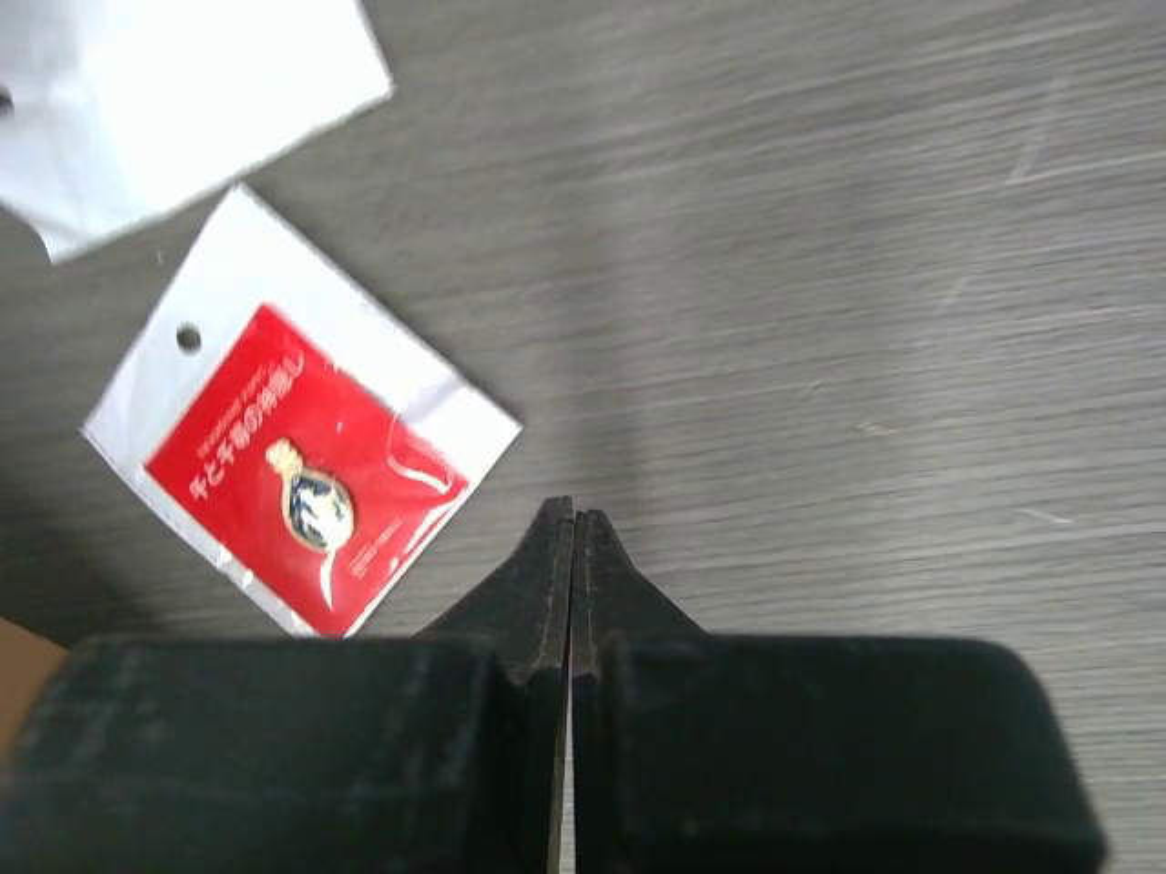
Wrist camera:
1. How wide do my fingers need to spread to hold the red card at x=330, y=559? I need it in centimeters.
Approximately 8.2 centimeters.
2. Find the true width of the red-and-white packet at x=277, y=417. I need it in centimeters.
That'd be about 10.9 centimeters.
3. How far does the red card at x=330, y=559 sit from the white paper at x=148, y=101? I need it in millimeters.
That's roughly 144 millimeters.
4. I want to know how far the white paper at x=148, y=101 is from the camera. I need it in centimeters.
Maybe 20.6 centimeters.
